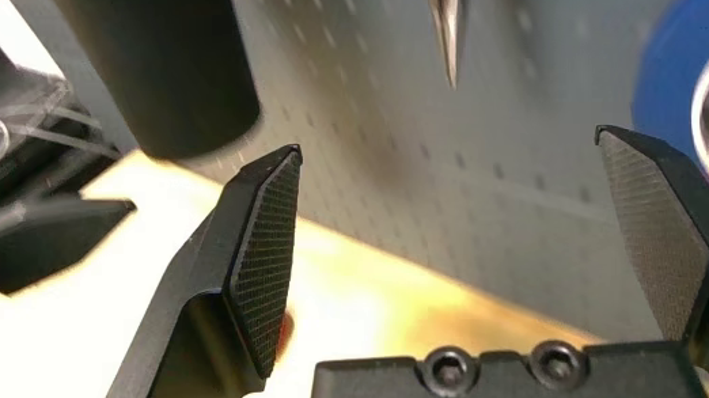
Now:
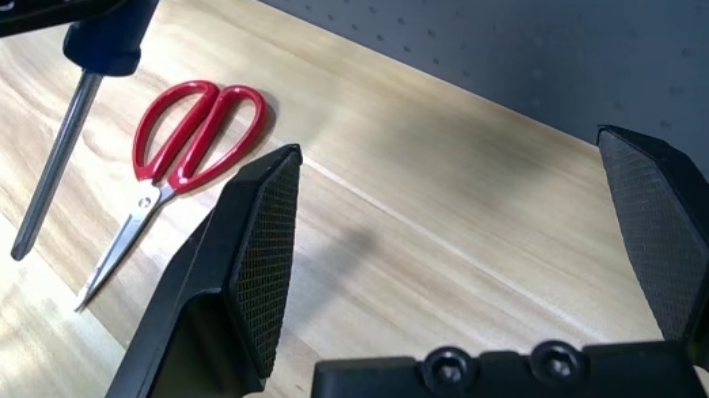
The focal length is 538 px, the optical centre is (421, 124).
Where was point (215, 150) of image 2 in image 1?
hidden
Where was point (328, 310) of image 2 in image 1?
out of view
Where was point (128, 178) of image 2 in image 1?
out of view
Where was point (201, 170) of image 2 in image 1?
hidden
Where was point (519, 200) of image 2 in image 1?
hidden
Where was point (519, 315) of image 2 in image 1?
out of view
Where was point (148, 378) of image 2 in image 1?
on the gripper
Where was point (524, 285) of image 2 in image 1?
out of view
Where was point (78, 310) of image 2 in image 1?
out of view
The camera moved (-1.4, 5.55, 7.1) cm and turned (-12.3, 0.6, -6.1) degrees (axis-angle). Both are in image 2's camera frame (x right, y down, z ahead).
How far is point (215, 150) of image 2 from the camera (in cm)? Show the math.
Same point in image 1: hidden, so can't triangulate
Depth by eye ≈ 35.2 cm
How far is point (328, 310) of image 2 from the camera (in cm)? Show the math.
Same point in image 1: out of view, so can't triangulate
Depth by eye ≈ 27.4 cm
